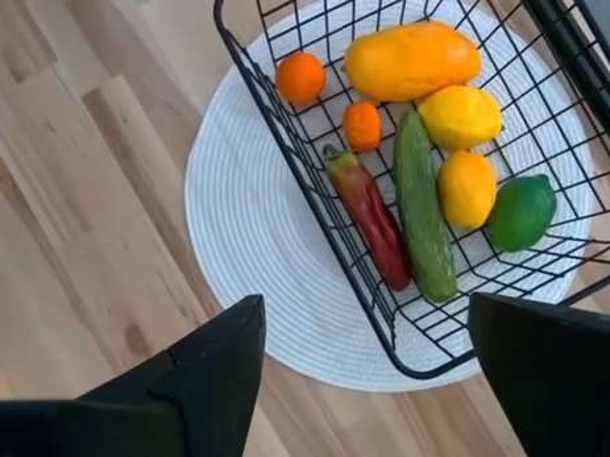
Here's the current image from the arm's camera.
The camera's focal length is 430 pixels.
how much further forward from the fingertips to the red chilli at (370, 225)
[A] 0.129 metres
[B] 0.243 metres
B
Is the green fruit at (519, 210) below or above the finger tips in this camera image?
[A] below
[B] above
B
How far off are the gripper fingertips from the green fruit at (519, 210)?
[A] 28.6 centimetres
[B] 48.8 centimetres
A
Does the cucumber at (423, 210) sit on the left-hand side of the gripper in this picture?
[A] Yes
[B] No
B
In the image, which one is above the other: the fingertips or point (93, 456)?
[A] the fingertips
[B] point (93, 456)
A
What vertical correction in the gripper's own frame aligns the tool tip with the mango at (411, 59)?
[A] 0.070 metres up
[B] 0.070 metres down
A
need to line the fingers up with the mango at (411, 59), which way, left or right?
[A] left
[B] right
B
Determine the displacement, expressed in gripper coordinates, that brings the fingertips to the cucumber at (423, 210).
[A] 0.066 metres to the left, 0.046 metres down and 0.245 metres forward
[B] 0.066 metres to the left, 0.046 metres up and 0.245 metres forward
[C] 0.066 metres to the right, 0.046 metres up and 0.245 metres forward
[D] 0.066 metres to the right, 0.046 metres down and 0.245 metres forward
D
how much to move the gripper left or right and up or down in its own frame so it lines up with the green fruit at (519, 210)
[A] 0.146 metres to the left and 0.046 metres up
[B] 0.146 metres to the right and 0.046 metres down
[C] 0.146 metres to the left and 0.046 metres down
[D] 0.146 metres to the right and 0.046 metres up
B
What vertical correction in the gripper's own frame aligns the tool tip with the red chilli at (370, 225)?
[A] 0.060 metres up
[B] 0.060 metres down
B
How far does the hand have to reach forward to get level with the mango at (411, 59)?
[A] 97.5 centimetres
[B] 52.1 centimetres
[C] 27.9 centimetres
C
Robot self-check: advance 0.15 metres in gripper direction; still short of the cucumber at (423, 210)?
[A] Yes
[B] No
A
